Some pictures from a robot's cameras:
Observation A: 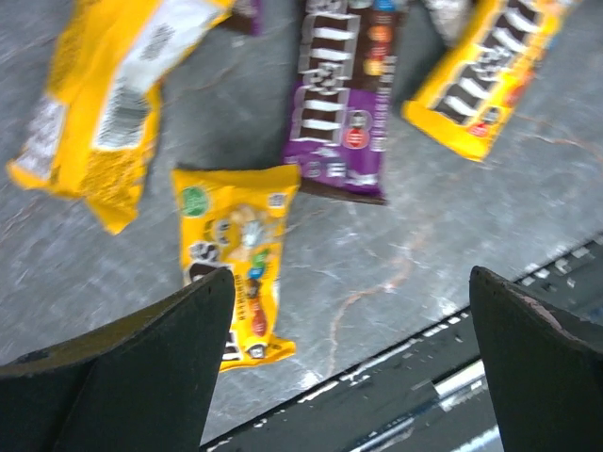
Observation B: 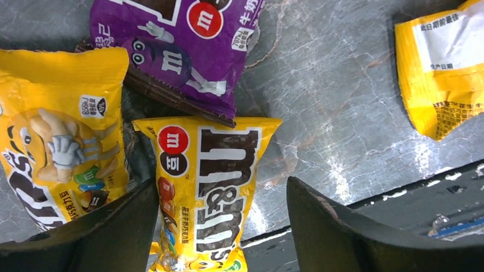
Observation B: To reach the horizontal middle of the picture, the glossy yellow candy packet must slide left.
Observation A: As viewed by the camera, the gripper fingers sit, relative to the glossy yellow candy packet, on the right.
